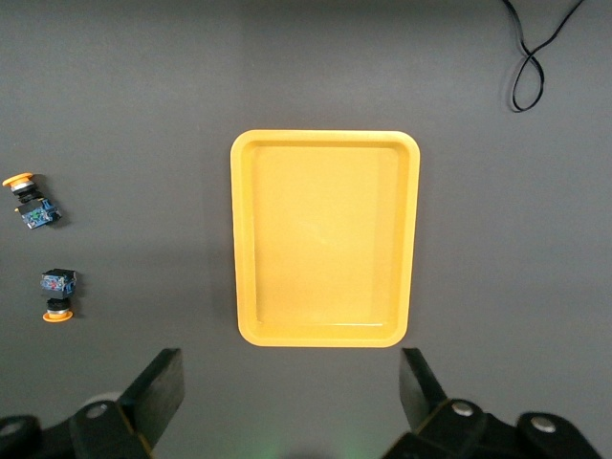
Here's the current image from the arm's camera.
Input: I'm wondering whether the yellow tray is less wide than 44cm. (Y/N)
Output: Y
Input: what depth is the yellow tray at
Use a full sentence.
Output: The camera sees the yellow tray at a depth of 57.3cm.
